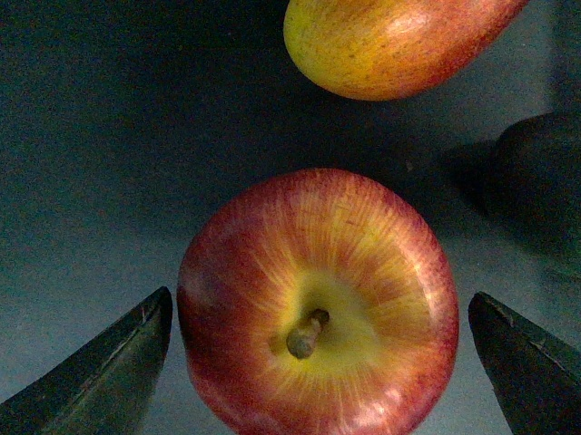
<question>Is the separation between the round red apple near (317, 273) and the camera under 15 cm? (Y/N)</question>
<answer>Y</answer>
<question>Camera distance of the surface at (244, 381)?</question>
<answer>8.0 cm</answer>
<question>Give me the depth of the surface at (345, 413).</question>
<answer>7.9 cm</answer>
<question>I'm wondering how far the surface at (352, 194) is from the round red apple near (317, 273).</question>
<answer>2.1 cm</answer>
